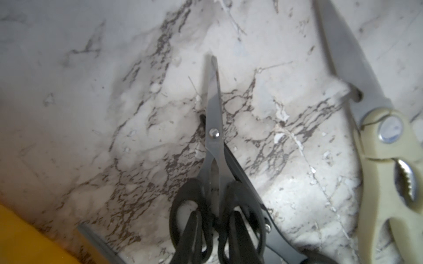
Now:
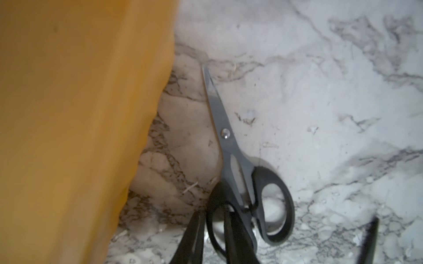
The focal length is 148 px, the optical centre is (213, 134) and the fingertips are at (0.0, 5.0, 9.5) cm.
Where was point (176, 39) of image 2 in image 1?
out of view
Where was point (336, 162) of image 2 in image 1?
[103, 104]
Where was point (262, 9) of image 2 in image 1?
out of view
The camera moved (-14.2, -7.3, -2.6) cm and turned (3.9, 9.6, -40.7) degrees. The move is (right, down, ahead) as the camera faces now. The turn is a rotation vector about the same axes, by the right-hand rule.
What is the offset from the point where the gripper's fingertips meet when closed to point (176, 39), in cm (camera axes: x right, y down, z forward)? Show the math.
Same point in image 1: out of view, so can't triangulate
Estimated depth ≈ 8.4 cm
Right of the camera ≈ -2.1 cm
Down from the camera ≈ -5.0 cm
From the fingertips = (right, down, depth) − fingertips = (-2.1, -5.0, 8.4) − (0.0, 5.0, 9.5) = (-2.1, -10.0, -1.1) cm
Between the fingers? no
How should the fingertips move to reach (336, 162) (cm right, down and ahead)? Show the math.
Same point in image 1: (103, 104)
Lens distortion: small
Corrected for the turn = (103, 104) rotated by (-3.9, -9.6, 40.7) degrees = (116, 31)
Disparity in x = 116 − 336 = -220 px
Pixels from centre = 116 − 213 = -97 px
Depth = (focal length × move right − pixels from centre × move ahead) ÷ disparity = (148 × (-14.2) − (-97) × (-2.6)) ÷ (-220) = (-2101.6 − 252.2) ÷ (-220) = -2353.8 ÷ (-220) = 10.7 cm
Right of the camera = (x − centre x) × depth ÷ focal length = (336 − 213) × 10.7 ÷ 148 = 8.9 cm
Down from the camera = (y − centre y) × depth ÷ focal length = (162 − 134) × 10.7 ÷ 148 = 2.0 cm
From the fingertips = (right, down, depth) − fingertips = (8.9, 2.0, 10.7) − (0.0, 5.0, 9.5) = (8.9, -3.0, 1.2) cm
Between the fingers? no
